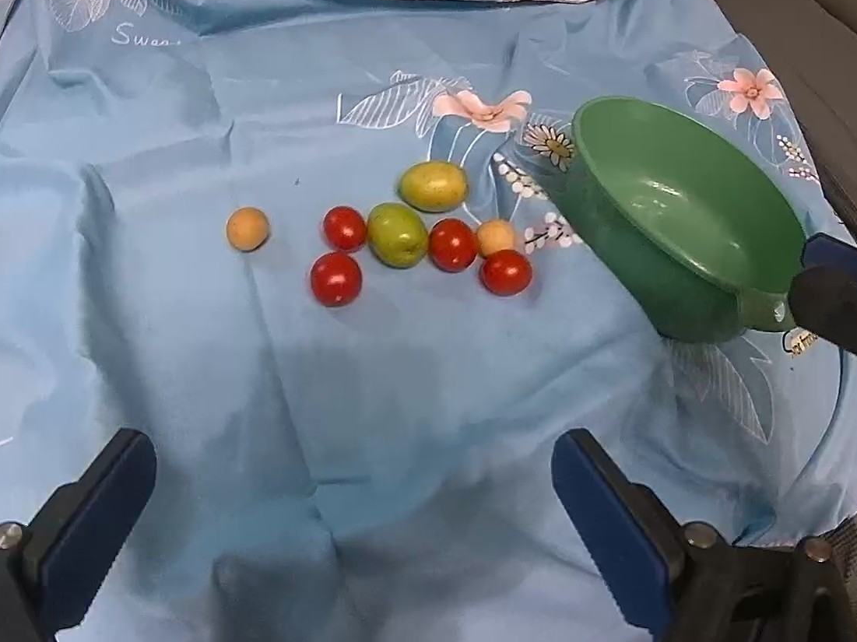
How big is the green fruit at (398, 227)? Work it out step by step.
Actual size ~ 3.8 cm
Endpoints: (398, 203), (398, 267)
Size in pixels = 267 - 203 = 64 px
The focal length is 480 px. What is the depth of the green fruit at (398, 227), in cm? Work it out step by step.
Distance = focal length * actual size / size in pixels = 480 * 3.8 / 64 = 28.5 cm
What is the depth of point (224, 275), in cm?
27.3
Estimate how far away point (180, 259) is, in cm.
27.6
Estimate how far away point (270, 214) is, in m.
0.31
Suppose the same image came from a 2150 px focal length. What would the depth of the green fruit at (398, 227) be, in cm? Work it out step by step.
Distance = focal length * actual size / size in pixels = 2150 * 3.8 / 64 = 127.7 cm
